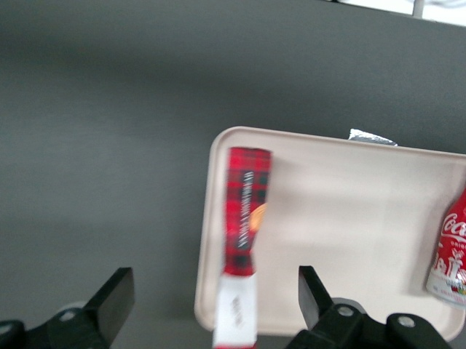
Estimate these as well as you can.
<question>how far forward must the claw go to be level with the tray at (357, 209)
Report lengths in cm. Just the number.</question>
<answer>21.4</answer>
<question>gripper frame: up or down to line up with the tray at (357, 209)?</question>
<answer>down</answer>
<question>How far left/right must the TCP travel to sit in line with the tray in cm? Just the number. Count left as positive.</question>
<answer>-17.8</answer>
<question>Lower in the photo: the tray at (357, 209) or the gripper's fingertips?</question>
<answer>the gripper's fingertips</answer>
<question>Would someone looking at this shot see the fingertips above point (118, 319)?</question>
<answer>yes</answer>
